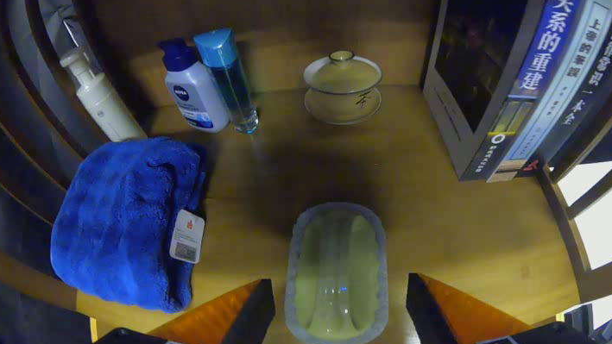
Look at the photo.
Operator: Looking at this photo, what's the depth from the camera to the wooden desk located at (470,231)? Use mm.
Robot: 227 millimeters
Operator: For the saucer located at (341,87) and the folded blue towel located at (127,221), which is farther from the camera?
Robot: the saucer
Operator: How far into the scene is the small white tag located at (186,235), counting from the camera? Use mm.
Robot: 237 millimeters
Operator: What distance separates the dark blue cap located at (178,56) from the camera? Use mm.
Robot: 255 millimeters
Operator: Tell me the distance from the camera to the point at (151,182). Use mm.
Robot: 213 millimeters
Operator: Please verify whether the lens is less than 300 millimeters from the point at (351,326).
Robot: yes
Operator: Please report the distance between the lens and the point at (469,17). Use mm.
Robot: 189 millimeters
